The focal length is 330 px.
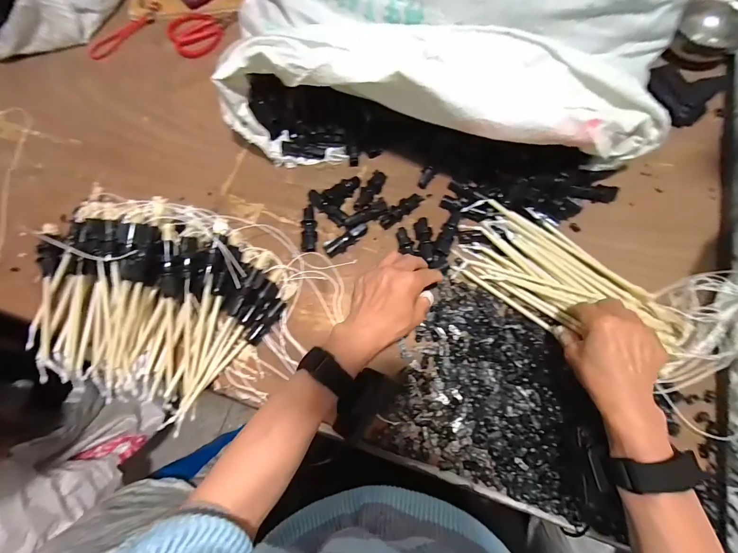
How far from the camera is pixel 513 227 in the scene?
1.459 feet

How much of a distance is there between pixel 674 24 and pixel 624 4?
0.09 metres

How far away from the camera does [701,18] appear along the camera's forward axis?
525 mm

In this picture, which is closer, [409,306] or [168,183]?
[409,306]

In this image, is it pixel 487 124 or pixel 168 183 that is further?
pixel 168 183

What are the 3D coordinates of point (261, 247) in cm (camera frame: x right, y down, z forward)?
(-15.1, -4.1, 47.1)

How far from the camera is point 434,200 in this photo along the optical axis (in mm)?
492

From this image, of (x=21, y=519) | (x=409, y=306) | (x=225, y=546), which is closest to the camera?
(x=225, y=546)

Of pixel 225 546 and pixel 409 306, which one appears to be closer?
pixel 225 546

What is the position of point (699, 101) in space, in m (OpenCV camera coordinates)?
(0.493, -0.262, 0.499)

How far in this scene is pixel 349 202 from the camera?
0.49m

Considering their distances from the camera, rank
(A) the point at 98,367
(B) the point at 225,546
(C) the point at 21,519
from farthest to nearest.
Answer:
1. (C) the point at 21,519
2. (A) the point at 98,367
3. (B) the point at 225,546

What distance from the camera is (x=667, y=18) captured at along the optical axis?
1.216 ft

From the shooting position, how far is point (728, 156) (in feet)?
1.60

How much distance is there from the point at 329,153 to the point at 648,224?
0.48 metres

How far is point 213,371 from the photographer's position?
1.315ft

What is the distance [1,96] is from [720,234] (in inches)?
43.76

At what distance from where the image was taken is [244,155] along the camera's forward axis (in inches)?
20.20

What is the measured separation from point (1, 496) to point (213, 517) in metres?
0.66

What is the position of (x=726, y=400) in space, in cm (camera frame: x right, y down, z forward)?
(41.1, 14.3, 38.4)

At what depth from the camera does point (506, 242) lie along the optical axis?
447mm

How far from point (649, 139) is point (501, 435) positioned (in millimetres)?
408

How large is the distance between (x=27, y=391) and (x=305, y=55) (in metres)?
0.91
